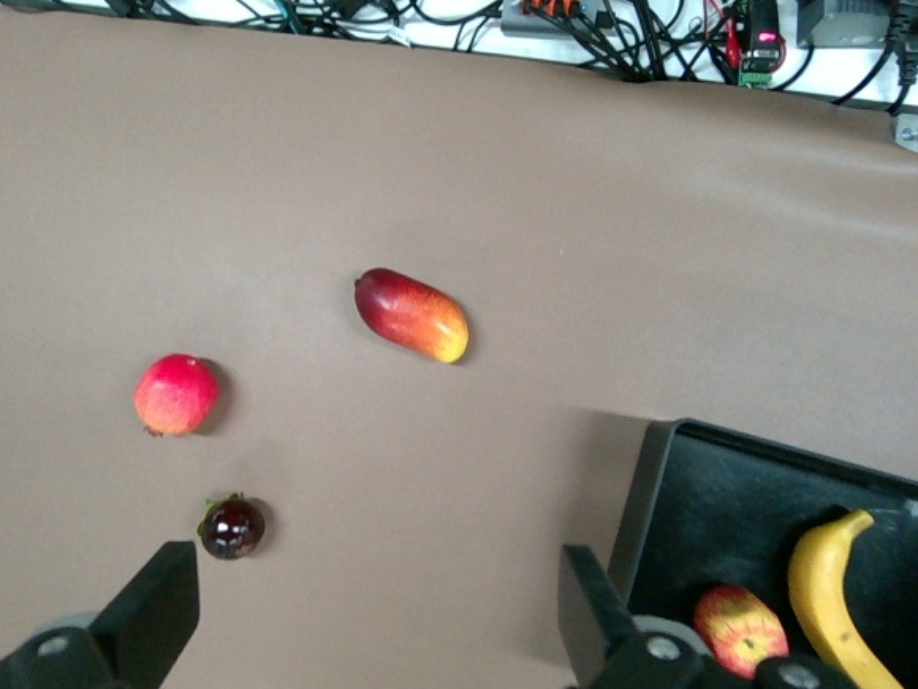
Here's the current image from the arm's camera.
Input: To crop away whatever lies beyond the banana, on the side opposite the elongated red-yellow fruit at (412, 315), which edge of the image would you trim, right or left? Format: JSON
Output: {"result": "right"}
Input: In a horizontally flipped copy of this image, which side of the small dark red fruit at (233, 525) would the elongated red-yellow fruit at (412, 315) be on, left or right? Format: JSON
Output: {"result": "left"}
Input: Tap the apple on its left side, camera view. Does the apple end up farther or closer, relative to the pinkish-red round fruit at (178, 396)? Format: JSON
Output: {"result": "farther"}
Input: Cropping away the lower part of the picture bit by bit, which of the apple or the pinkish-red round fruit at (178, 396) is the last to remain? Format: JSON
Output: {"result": "the pinkish-red round fruit"}
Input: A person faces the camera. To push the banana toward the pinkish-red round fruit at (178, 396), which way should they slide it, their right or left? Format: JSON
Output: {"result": "right"}
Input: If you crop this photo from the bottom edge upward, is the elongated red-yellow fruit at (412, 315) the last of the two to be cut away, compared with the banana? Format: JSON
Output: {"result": "yes"}
